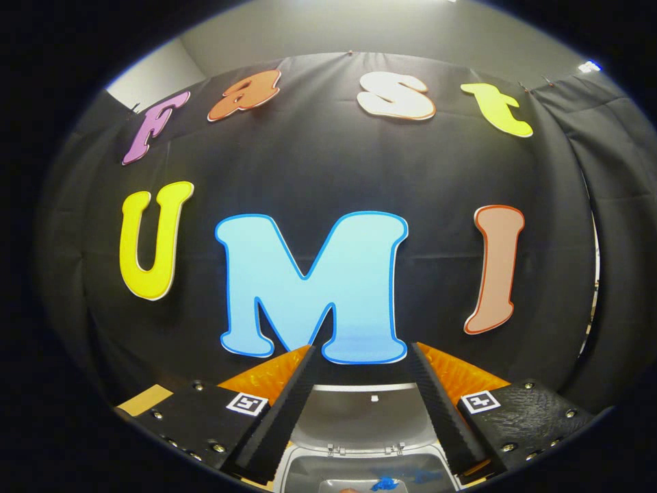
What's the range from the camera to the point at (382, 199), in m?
0.344m

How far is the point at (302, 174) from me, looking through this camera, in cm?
36.5cm

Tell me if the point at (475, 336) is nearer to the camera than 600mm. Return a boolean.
true

